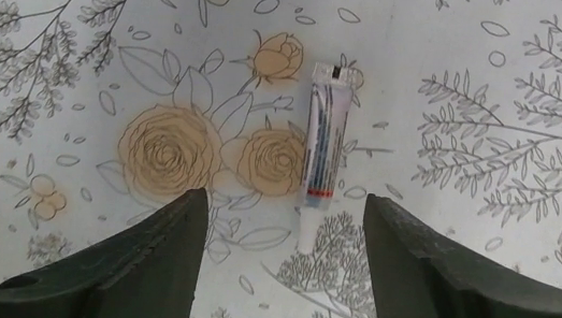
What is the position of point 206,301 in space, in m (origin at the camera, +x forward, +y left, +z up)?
(0.188, 0.030, -0.057)

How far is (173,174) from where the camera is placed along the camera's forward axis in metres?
0.181

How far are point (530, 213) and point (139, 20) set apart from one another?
0.170m

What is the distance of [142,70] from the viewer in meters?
0.176

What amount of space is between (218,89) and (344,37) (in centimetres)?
5.2

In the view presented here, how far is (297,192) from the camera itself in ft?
0.595

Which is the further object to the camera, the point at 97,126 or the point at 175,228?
the point at 97,126

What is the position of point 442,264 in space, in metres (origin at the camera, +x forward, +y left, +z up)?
(0.086, -0.030, -0.020)

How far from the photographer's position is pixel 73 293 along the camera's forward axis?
69 mm

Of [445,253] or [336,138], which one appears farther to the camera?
[336,138]

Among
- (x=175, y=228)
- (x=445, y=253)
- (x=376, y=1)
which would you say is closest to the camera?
(x=445, y=253)

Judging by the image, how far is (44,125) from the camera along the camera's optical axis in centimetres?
17.9

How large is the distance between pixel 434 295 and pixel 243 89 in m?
0.116

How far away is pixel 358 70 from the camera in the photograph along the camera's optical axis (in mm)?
175

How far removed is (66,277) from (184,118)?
0.104m

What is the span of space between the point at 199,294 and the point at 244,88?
0.084 m

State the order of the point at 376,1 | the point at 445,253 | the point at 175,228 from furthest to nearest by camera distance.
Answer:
the point at 376,1 → the point at 175,228 → the point at 445,253

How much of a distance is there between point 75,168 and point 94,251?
9.6 cm

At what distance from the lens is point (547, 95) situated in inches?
6.90

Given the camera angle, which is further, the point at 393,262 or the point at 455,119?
the point at 455,119

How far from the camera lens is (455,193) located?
18.1cm

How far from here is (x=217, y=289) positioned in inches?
7.36

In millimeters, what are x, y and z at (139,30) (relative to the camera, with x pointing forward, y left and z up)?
(174, 53, 48)
